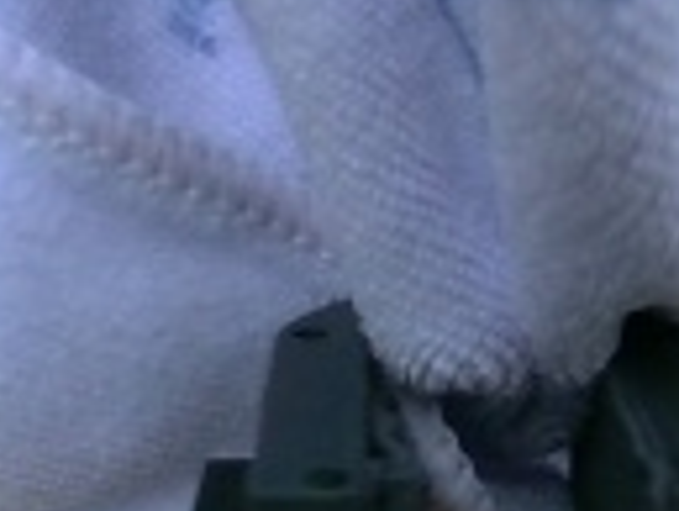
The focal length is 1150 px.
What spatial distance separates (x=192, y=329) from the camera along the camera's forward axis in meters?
0.093

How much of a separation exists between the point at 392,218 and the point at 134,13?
0.029 m

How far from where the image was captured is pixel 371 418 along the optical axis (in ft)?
0.270

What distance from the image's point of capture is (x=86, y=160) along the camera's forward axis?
9.1 centimetres

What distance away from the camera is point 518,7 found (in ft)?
0.254

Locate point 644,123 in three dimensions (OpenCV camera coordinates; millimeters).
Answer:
(21, -9, 79)

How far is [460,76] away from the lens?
0.284 feet

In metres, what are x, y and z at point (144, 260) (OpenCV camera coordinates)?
(-0.016, 0.001, 0.093)

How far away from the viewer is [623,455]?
8.0 centimetres

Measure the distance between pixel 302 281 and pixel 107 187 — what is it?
17 millimetres

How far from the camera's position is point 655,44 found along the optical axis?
0.077 meters

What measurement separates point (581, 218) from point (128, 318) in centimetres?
3.7

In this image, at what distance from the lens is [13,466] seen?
0.303 ft

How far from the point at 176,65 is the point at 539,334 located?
3.7 centimetres

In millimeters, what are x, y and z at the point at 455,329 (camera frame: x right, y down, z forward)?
(9, 6, 88)

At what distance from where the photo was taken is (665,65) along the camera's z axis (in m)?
0.078
